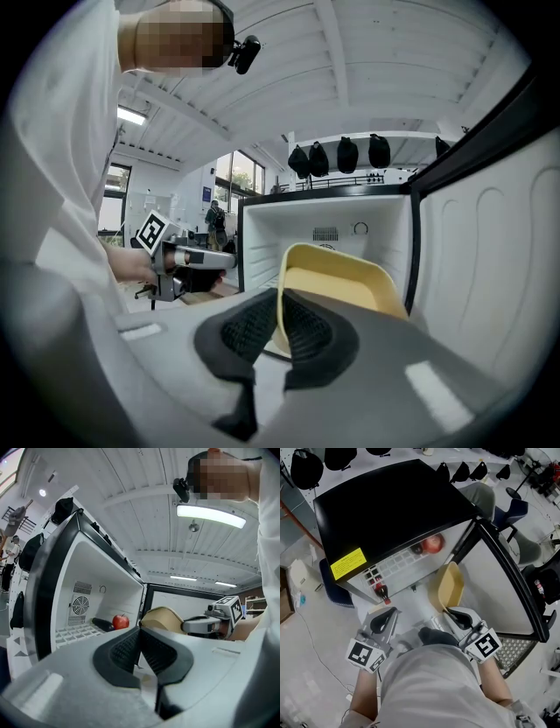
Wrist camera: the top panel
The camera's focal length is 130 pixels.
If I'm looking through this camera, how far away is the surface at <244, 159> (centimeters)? 566.8 cm
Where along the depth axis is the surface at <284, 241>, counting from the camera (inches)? 20.3 in
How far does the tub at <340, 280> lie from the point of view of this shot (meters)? 0.159 m
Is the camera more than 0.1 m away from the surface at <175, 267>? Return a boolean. true
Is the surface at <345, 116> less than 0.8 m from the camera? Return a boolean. false
